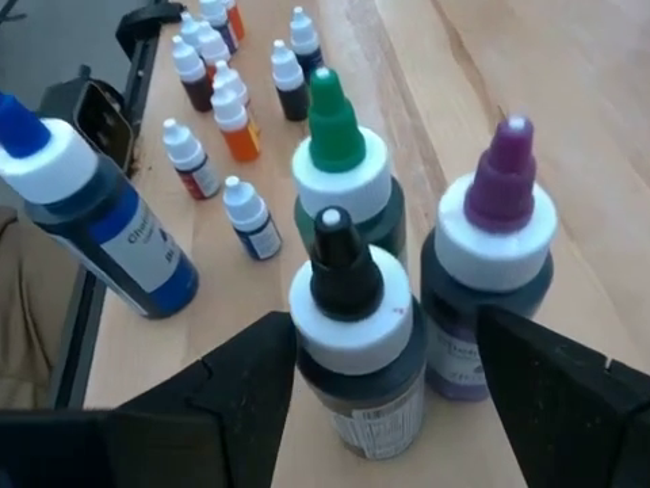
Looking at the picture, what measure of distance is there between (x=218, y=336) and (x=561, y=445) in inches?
6.26

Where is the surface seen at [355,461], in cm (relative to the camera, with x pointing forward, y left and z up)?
(16.2, -1.2, -8.1)

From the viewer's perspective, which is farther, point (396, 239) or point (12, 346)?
point (12, 346)

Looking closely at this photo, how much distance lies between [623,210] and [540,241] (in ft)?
0.463

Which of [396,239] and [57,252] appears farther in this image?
[57,252]

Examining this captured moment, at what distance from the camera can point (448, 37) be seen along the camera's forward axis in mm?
310

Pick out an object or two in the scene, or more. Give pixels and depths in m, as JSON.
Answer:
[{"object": "black-tipped bottle", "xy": [352, 332], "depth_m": 0.093}]

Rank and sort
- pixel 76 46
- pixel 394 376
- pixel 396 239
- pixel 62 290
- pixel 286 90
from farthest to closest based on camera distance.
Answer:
pixel 76 46 > pixel 62 290 > pixel 286 90 > pixel 396 239 > pixel 394 376

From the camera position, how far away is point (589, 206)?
0.683 ft

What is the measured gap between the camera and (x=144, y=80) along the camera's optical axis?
13.59 inches

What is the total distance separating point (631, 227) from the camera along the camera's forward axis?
0.198 m

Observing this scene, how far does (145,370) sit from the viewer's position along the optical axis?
20.0cm

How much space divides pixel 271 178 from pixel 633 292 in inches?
7.47

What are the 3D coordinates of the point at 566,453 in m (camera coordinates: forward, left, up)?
(0.069, -0.040, -0.034)

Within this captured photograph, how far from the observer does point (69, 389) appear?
7.87 inches

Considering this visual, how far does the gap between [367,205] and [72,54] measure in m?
2.456

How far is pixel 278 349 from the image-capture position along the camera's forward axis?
0.086 metres

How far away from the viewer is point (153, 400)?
62 mm
